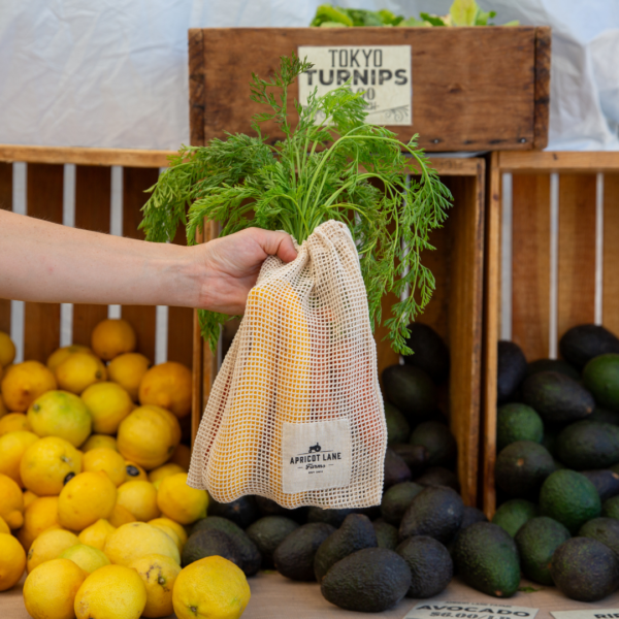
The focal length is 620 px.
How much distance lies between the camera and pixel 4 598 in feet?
3.56

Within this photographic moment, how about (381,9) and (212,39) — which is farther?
(381,9)

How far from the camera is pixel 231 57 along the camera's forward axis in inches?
50.4

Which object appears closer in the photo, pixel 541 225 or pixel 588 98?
pixel 588 98

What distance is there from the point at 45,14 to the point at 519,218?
1.38 m

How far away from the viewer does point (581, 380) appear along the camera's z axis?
5.31ft

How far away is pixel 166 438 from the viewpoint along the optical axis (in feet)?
4.67

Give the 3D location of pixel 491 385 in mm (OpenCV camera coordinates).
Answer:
(398, 166, 1352)

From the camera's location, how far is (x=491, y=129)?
1291 millimetres

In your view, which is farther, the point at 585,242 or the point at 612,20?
the point at 585,242

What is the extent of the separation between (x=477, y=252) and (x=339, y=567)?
2.31ft

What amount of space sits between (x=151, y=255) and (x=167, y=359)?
889mm

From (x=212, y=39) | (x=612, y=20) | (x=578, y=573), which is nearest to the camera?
(x=578, y=573)

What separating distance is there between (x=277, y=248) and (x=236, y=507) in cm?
65

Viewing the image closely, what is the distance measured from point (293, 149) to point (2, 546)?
2.77 feet

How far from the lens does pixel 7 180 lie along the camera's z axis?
1712 millimetres

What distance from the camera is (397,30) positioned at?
1.28 metres

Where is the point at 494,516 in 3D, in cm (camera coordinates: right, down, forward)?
(40, 44, 133)

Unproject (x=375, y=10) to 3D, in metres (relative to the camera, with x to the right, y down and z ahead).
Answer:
(0.18, -0.80, 1.66)

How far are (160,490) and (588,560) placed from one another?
0.83 meters

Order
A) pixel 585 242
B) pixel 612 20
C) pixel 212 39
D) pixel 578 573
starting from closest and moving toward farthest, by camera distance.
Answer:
pixel 578 573, pixel 212 39, pixel 612 20, pixel 585 242

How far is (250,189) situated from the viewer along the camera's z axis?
0.90 m

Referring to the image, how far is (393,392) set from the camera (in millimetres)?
1557
